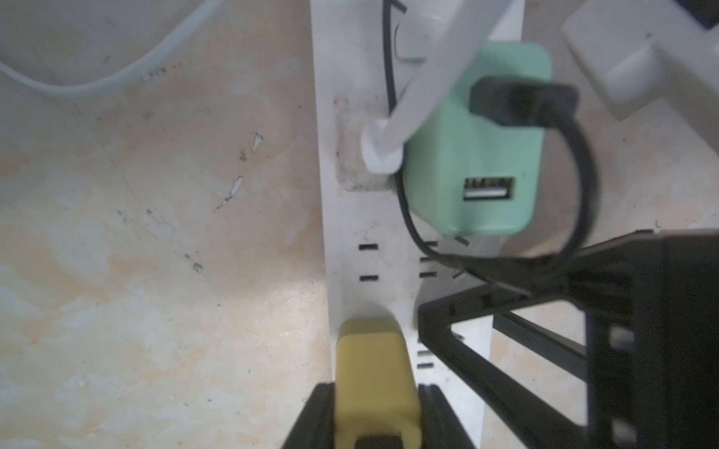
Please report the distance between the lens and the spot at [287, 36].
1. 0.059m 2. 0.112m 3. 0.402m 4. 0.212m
2.

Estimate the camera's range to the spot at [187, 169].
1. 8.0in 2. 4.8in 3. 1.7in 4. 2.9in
2.

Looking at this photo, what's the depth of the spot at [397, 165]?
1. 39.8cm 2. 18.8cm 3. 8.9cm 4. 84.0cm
3.

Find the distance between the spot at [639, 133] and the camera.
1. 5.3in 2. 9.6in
1.

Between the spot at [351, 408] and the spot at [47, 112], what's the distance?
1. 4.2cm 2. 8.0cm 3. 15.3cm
3.

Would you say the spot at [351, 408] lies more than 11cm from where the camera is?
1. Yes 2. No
2.

